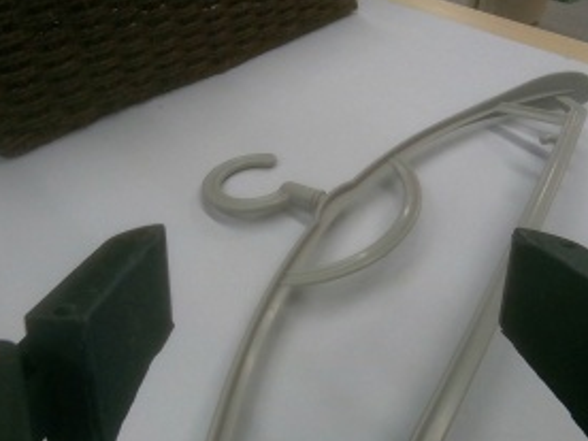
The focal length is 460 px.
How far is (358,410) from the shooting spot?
0.194 meters

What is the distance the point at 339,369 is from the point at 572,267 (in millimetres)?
145

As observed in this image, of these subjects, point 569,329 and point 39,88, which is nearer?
point 569,329

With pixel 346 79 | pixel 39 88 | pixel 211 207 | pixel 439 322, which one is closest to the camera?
pixel 439 322

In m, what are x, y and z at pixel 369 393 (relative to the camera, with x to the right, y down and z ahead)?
(0.033, 0.074, 0.199)

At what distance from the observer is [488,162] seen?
12.09 inches

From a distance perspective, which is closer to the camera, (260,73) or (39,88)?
(39,88)

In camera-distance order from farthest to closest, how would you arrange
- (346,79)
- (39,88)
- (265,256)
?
1. (346,79)
2. (39,88)
3. (265,256)

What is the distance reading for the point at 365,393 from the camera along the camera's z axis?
199 millimetres

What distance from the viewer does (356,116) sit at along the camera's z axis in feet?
1.156

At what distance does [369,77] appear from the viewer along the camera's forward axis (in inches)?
15.52

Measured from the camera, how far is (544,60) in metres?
0.405

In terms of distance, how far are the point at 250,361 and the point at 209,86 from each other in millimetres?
262

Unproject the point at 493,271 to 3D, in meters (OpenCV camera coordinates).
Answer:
(0.104, 0.027, 0.240)

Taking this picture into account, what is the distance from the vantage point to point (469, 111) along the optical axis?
328 mm

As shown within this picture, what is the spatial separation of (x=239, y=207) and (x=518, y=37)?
1.257 feet

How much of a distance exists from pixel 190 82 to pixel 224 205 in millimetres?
164

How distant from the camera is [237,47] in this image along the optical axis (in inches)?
16.09

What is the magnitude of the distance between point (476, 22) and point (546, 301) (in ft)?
1.686

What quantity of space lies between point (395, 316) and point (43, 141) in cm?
27.6

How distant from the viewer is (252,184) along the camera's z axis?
0.300 metres

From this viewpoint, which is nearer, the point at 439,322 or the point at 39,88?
the point at 439,322

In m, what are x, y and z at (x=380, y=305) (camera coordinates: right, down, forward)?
(0.043, 0.042, 0.231)
